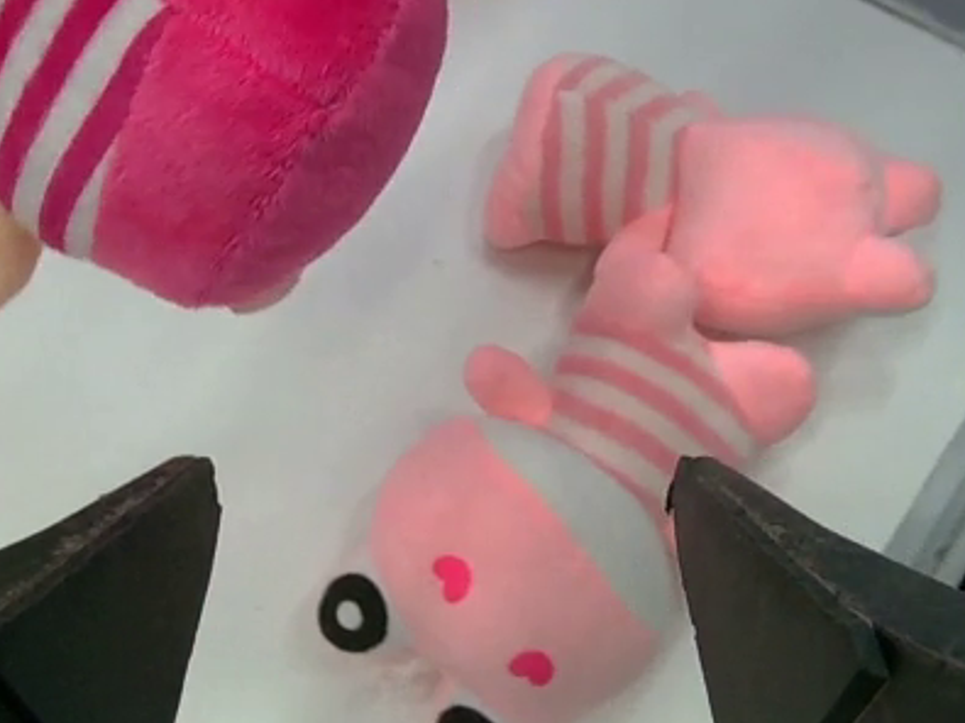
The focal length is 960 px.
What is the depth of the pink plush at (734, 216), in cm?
39.9
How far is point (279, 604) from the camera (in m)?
0.39
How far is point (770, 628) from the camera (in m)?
0.10
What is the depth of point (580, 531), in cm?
32.9
